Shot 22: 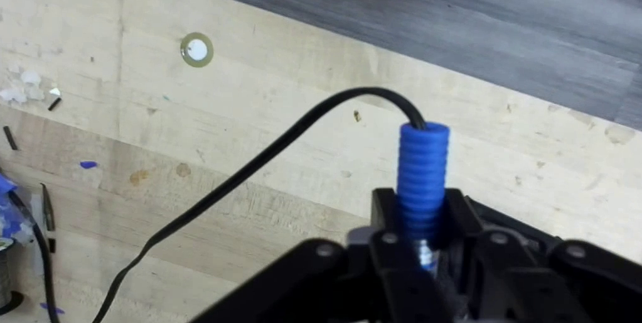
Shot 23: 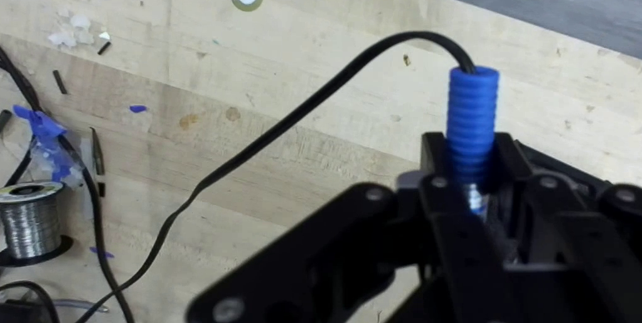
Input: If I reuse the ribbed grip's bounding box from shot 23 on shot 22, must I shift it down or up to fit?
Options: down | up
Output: down
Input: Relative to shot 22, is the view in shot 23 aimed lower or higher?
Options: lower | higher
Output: lower
